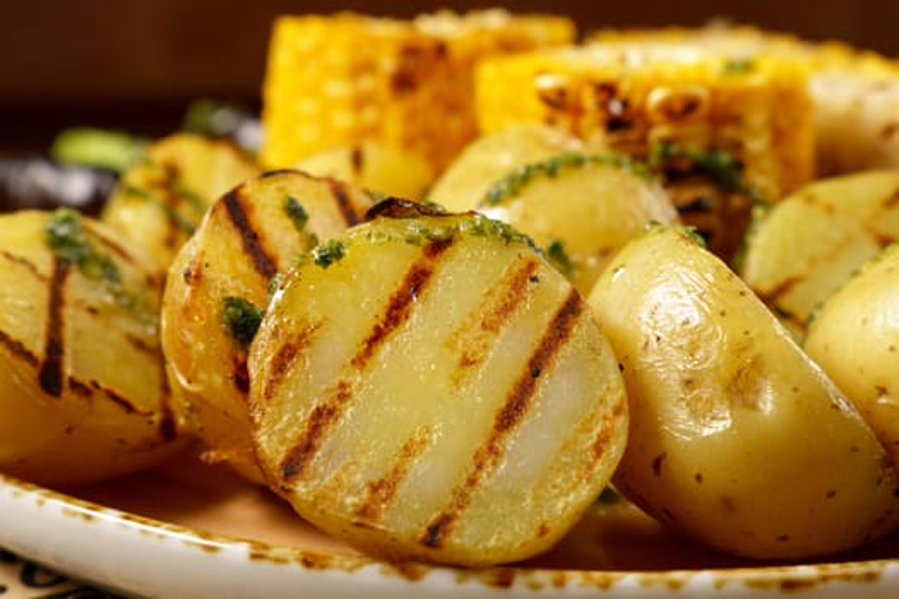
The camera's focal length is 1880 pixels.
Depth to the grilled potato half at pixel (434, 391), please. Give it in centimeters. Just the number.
20.8
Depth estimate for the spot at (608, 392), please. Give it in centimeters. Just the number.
20.9
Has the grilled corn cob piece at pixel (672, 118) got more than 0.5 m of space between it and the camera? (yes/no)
no
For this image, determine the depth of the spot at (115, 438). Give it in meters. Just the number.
0.240
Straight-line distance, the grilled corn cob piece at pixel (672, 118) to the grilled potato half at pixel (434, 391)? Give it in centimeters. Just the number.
12.3
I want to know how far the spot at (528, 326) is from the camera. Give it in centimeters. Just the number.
21.1
